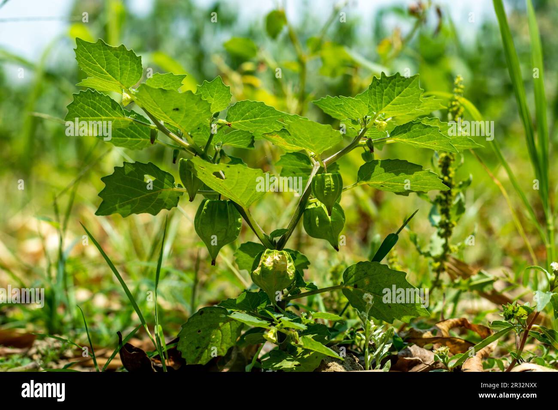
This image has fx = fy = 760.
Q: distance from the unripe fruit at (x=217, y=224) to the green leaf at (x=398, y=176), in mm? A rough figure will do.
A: The unripe fruit at (x=217, y=224) and the green leaf at (x=398, y=176) are 80 millimetres apart.
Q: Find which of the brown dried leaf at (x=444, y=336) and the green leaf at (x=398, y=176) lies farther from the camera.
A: Of the brown dried leaf at (x=444, y=336) and the green leaf at (x=398, y=176), the more remote from the camera is the brown dried leaf.
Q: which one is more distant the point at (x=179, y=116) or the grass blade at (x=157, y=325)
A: Looking at the point at (x=179, y=116) and the grass blade at (x=157, y=325), the one further back is the grass blade at (x=157, y=325).
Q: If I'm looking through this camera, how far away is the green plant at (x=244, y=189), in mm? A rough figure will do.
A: From the lens, the green plant at (x=244, y=189) is about 314 millimetres away.
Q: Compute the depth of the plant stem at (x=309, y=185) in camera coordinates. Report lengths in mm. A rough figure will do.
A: The camera sees the plant stem at (x=309, y=185) at a depth of 333 millimetres.
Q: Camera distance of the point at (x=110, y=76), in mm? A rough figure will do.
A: Seen from the camera, the point at (x=110, y=76) lies at a depth of 315 millimetres.
